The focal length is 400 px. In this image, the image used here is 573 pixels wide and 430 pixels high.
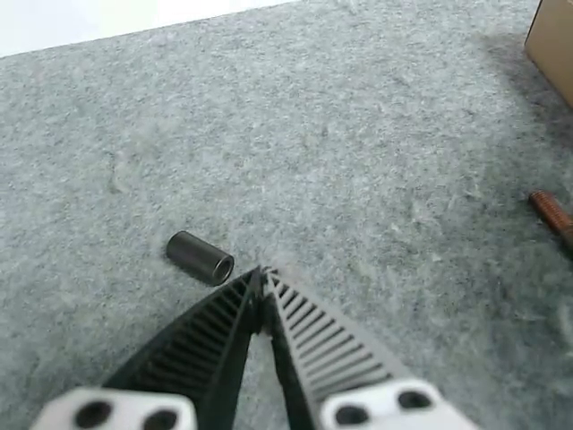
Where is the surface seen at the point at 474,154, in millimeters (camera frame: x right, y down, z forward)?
(113, -36, 245)

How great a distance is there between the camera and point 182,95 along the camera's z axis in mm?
326

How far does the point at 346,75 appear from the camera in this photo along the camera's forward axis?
31.6cm

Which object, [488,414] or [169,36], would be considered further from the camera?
[169,36]

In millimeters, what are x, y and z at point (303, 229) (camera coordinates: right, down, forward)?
(10, 8, 228)

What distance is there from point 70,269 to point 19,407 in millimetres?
74

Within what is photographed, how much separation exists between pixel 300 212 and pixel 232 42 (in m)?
0.21

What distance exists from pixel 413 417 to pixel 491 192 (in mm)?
192

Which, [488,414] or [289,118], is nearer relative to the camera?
[488,414]

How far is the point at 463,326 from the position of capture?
7.23 inches

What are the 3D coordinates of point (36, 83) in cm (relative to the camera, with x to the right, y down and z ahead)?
(-22.7, -11.9, 36.7)

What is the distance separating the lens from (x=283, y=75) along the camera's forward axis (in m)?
0.33

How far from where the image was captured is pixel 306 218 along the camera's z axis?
23.3 cm

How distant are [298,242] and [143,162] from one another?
0.13m

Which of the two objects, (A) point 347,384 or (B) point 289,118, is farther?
(B) point 289,118

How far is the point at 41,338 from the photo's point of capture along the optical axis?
208mm

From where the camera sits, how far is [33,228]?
256 mm

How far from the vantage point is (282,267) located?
8.44 inches

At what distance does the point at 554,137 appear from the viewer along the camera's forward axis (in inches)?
9.75

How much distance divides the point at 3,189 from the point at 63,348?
0.14 m

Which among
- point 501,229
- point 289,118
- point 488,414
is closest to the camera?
point 488,414

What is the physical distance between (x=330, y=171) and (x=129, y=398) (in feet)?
0.66

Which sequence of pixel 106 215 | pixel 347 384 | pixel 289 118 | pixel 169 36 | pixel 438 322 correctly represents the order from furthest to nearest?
1. pixel 169 36
2. pixel 289 118
3. pixel 106 215
4. pixel 438 322
5. pixel 347 384
